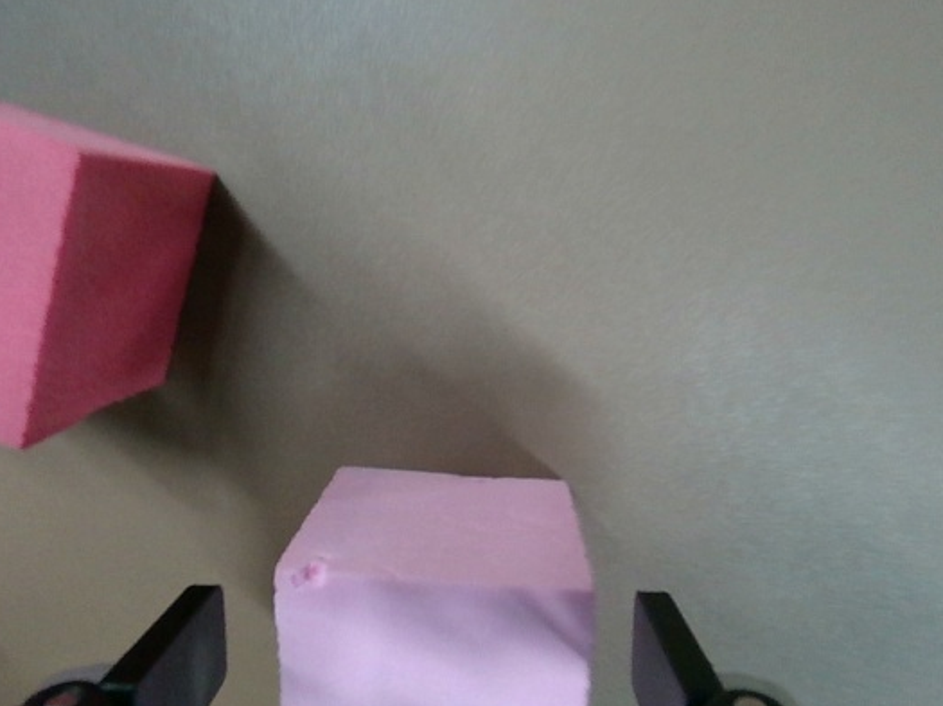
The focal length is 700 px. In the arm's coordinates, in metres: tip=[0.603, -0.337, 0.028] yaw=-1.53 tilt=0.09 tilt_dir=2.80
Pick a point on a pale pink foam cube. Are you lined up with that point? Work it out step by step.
Pale pink foam cube: at (437, 636)
Going straight down, the gripper lands at: (430, 626)
Gap right in the image ~ 0.006 m
Gap up in the image ~ 0.020 m
Image right, in the arm's axes = (cos(yaw), sin(yaw)) = (cos(-1.53), sin(-1.53)) = (0.041, -0.999)
Image up, in the arm's axes = (-sin(yaw), cos(yaw)) = (0.999, 0.041)
Move = gap right * image right + gap up * image up = 0.006 * (0.041, -0.999) + 0.020 * (0.999, 0.041) = (0.020, -0.005) m
Goal = tip + move = (0.603, -0.337) + (0.020, -0.005) = (0.623, -0.342) m
Length of the move = sqrt(0.020**2 + (-0.005)**2) = 0.021 m
Lined up (within 0.02 m)? 0.021 >= 0.02, so no
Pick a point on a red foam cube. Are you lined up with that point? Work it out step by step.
Red foam cube: at (27, 275)
Going straight down, the gripper lands at: (430, 626)
Gap right in the image ~ -0.070 m
Gap up in the image ~ 0.085 m
Image right, in the arm's axes = (cos(yaw), sin(yaw)) = (cos(-1.53), sin(-1.53)) = (0.041, -0.999)
Image up, in the arm's axes = (-sin(yaw), cos(yaw)) = (0.999, 0.041)
Move = gap right * image right + gap up * image up = -0.070 * (0.041, -0.999) + 0.085 * (0.999, 0.041) = (0.082, 0.073) m
Goal = tip + move = (0.603, -0.337) + (0.082, 0.073) = (0.685, -0.264) m
Length of the move = sqrt(0.082**2 + 0.073**2) = 0.110 m
Lined up (within 0.02 m)? 0.110 >= 0.02, so no
